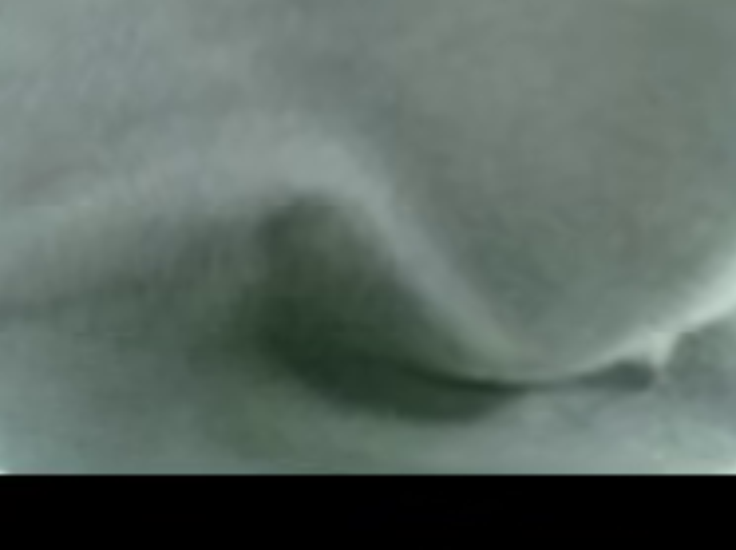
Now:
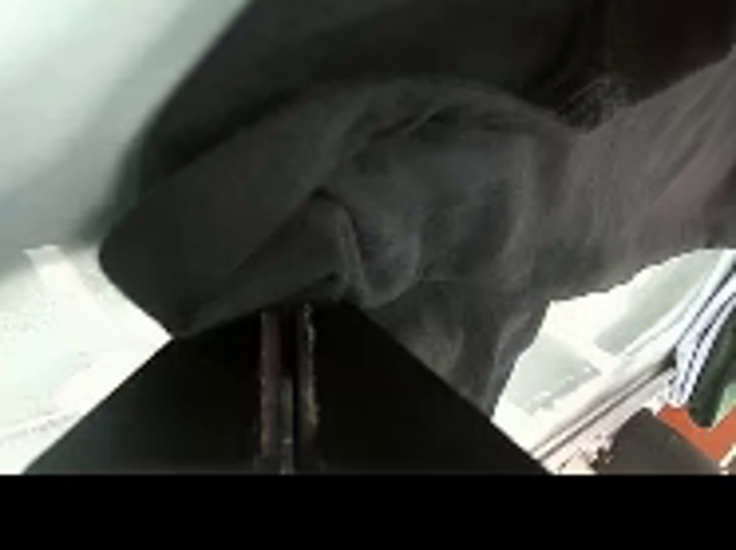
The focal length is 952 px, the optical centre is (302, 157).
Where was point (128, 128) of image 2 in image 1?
out of view
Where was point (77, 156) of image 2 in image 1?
out of view
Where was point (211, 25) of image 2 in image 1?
out of view
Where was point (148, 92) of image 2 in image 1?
out of view
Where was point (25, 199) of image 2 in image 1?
out of view
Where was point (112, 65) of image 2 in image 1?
out of view
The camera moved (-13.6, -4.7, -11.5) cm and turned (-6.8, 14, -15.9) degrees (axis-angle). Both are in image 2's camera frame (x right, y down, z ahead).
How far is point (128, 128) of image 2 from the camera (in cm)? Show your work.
In image 1: out of view, so can't triangulate
Depth ≈ 14.1 cm
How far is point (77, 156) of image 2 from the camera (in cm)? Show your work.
In image 1: out of view, so can't triangulate
Depth ≈ 13.8 cm
